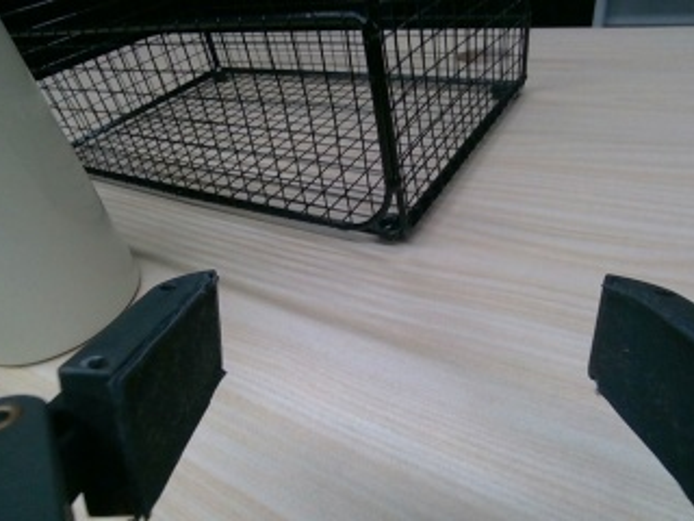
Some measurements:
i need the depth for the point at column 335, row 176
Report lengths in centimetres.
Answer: 28.8
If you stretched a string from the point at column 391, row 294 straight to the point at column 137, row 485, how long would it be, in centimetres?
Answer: 14.9
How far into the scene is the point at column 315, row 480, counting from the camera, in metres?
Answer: 0.147
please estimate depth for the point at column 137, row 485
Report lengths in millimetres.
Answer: 66
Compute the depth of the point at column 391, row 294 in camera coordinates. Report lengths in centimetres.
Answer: 20.6
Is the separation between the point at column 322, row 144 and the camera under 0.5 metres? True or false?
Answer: true
